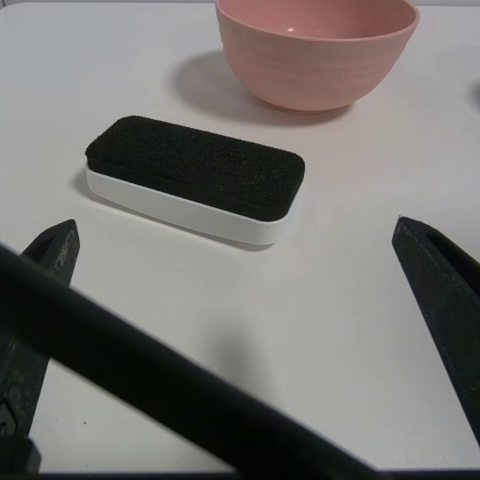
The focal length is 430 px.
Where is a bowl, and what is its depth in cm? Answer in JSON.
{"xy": [313, 51], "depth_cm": 27.2}
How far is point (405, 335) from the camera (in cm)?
20.1
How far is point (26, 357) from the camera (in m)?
0.082
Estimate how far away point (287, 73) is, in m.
0.291
